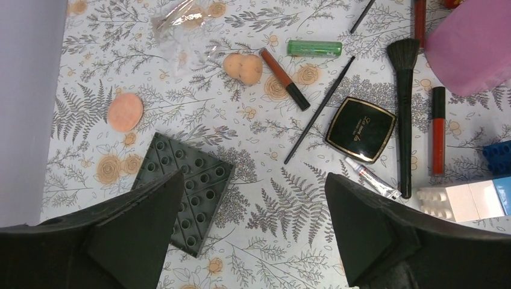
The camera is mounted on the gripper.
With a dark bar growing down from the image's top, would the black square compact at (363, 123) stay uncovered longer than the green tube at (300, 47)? Yes
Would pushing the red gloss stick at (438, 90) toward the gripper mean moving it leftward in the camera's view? Yes
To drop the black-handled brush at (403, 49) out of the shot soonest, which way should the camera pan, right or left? Left
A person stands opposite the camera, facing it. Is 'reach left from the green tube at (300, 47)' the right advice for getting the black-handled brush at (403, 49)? Yes
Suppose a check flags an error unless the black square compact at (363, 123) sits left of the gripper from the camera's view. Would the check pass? No
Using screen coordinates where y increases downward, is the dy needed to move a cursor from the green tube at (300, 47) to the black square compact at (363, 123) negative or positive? Positive
